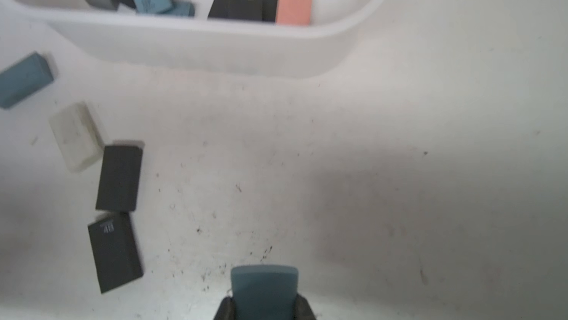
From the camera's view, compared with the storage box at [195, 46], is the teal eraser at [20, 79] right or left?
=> left
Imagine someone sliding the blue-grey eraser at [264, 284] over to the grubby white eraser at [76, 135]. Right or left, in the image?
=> left
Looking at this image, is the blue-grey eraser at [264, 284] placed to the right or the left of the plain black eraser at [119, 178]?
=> right
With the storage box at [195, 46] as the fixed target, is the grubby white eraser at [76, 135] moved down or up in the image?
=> up
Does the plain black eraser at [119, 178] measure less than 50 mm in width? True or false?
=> True.
